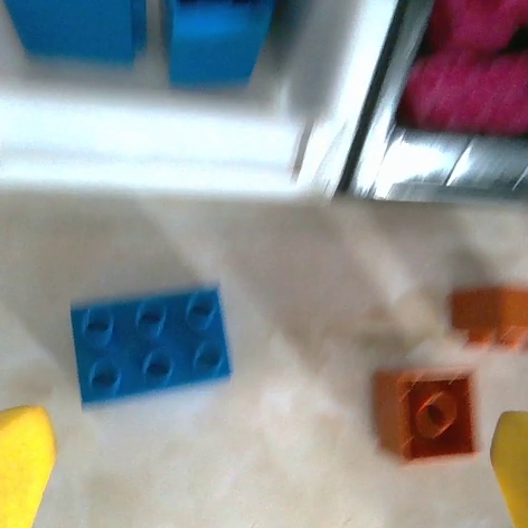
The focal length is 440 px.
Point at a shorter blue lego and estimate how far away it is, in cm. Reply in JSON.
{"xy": [162, 341], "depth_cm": 14.1}
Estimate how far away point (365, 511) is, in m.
0.171
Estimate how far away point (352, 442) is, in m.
0.174
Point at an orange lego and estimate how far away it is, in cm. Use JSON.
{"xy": [514, 318], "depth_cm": 16.4}
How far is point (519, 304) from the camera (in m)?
0.166
